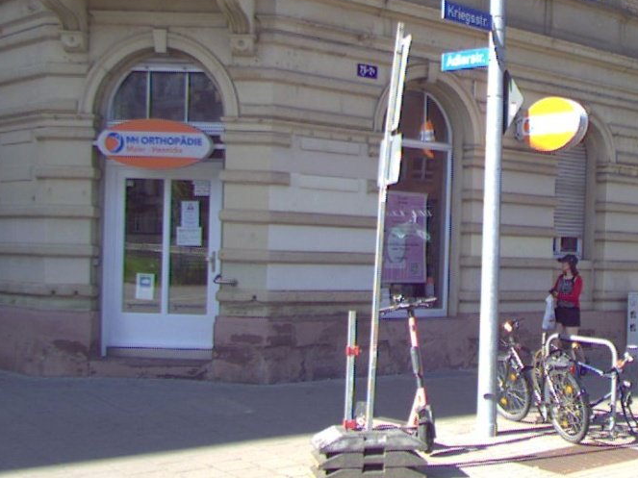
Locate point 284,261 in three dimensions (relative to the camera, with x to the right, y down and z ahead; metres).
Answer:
(-0.37, 0.26, 11.33)

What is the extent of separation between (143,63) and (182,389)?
382 centimetres

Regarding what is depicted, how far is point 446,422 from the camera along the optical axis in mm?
8753

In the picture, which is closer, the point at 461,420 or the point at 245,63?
the point at 461,420

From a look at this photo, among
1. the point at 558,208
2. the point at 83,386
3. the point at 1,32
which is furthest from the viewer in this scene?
the point at 558,208

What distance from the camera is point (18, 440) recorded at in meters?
8.04

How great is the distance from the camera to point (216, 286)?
38.2ft

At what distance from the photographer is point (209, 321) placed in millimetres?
11670

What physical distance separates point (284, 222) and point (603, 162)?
576 centimetres

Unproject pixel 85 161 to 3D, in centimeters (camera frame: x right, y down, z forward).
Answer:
(-266, -86, 1154)

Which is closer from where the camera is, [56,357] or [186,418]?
[186,418]

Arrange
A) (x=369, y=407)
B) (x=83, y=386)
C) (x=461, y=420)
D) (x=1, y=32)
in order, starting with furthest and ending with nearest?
1. (x=1, y=32)
2. (x=83, y=386)
3. (x=461, y=420)
4. (x=369, y=407)

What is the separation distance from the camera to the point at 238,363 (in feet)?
36.4

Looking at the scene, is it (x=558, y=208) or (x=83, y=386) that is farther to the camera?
(x=558, y=208)

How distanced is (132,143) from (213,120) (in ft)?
3.19

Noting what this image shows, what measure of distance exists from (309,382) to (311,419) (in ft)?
6.94

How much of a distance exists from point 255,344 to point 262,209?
4.92 feet

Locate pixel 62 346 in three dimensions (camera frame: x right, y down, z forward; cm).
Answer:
(-290, 120, 1143)

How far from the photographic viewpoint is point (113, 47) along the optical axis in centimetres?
1149

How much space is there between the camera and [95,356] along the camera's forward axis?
11.5 m

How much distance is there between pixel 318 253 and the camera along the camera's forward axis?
37.8 ft

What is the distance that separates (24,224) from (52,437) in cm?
448

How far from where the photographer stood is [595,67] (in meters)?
14.1
